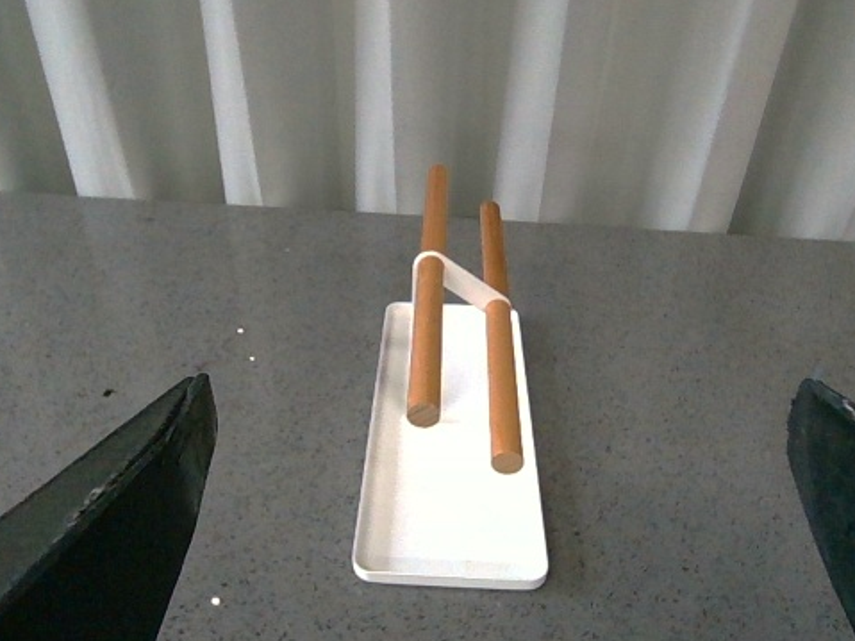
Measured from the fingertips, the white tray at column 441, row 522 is 328 millimetres away.
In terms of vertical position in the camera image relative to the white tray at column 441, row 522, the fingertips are further up.
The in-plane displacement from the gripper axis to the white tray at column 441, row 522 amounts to 3 millimetres to the left and 262 millimetres down.
